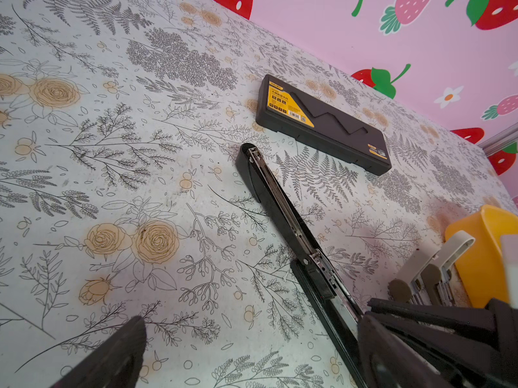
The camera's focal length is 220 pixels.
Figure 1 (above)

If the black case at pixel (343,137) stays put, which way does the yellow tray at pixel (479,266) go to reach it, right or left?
left
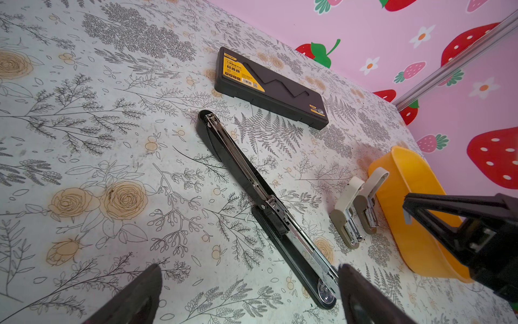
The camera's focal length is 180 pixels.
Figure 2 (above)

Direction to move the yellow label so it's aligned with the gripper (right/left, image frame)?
right
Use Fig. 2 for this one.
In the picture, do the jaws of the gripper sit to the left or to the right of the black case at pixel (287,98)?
left
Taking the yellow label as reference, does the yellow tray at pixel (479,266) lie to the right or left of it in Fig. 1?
right
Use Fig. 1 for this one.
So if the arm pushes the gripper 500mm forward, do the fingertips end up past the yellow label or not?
yes
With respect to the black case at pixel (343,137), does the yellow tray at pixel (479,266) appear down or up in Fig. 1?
down
